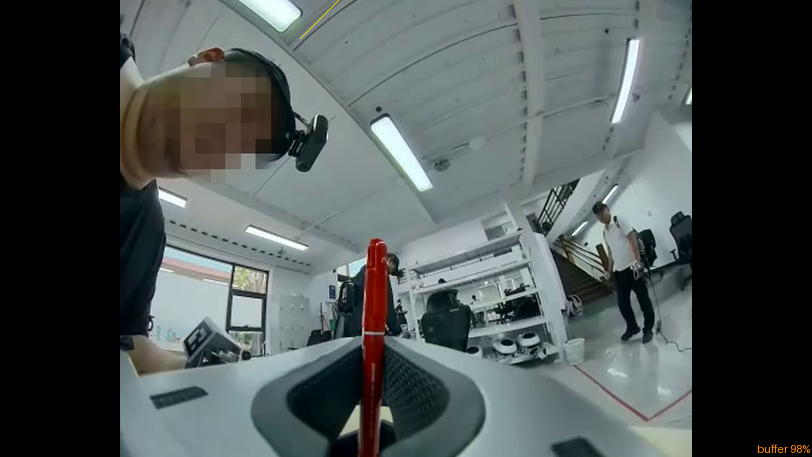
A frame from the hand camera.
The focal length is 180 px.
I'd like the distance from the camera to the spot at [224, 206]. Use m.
2.02 m
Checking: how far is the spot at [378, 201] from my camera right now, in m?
2.91 m
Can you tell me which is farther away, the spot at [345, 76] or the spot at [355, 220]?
the spot at [355, 220]
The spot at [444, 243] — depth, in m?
8.58 m
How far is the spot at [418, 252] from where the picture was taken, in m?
8.53 m
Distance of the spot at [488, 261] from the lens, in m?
8.14 m
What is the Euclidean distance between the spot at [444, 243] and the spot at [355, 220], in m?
6.05 m
